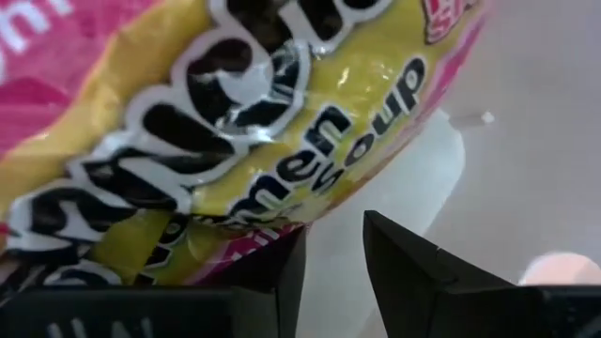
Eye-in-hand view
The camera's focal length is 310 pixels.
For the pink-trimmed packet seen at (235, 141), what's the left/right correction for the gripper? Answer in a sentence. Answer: Centering the tool tip on the pink-trimmed packet seen at (235, 141) calls for a sideways translation of 0.022 m left.
